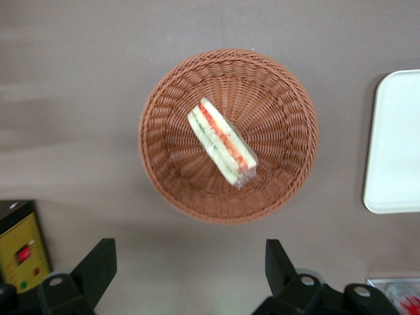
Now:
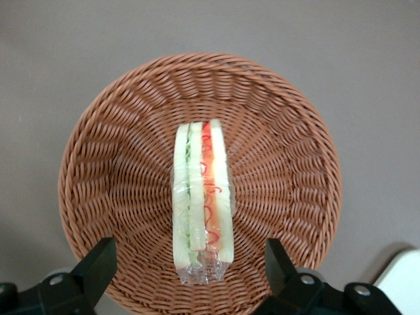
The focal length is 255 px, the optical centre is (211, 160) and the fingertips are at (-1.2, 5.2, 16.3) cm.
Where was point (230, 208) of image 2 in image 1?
[240, 140]
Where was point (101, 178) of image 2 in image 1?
[162, 151]
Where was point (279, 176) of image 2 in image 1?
[274, 112]
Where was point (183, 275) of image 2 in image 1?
[238, 185]
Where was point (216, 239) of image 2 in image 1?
[241, 159]
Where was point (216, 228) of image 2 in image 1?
[238, 154]
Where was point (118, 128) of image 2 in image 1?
[162, 119]
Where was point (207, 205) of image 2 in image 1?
[228, 146]
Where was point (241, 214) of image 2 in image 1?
[256, 146]
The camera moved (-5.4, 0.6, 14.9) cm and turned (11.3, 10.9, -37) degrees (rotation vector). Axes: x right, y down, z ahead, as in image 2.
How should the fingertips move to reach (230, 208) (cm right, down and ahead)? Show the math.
In image 1: (240, 140)
Lens distortion: small
Corrected for the turn = (240, 140) rotated by (-11.3, -10.9, 37) degrees = (185, 194)
Parallax in x = 185 - 230 = -45 px
Pixels from centre = 185 - 211 = -26 px
Depth = (focal length * move right - pixels from centre * move ahead) / parallax = (255 * (-5.4) - (-26) * 14.9) / (-45) = (-1377 - (-387.4)) / (-45) = -989.6 / (-45) = 22.0 cm
Right of the camera = (x - centre x) * depth / focal length = (230 - 211) * 22.0 / 255 = 1.6 cm
Down from the camera = (y - centre y) * depth / focal length = (208 - 160) * 22.0 / 255 = 4.1 cm
Offset = (right, down, depth) - fingertips = (1.6, 4.1, 22.0) - (-1.2, 5.2, 16.3) = (2.8, -1.1, 5.7) cm
If I closed now, would that point be between the fingertips? no
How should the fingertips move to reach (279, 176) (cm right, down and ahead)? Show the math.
In image 1: (274, 112)
Lens distortion: small
Corrected for the turn = (274, 112) rotated by (-11.3, -10.9, 37) degrees = (227, 191)
Parallax in x = 227 - 279 = -52 px
Pixels from centre = 227 - 211 = 16 px
Depth = (focal length * move right - pixels from centre * move ahead) / parallax = (255 * (-5.4) - 16 * 14.9) / (-52) = (-1377 - 238.4) / (-52) = -1615.4 / (-52) = 31.1 cm
Right of the camera = (x - centre x) * depth / focal length = (279 - 211) * 31.1 / 255 = 8.3 cm
Down from the camera = (y - centre y) * depth / focal length = (176 - 160) * 31.1 / 255 = 2.0 cm
Offset = (right, down, depth) - fingertips = (8.3, 2.0, 31.1) - (-1.2, 5.2, 16.3) = (9.5, -3.2, 14.8) cm
If I closed now, would that point be between the fingertips? no
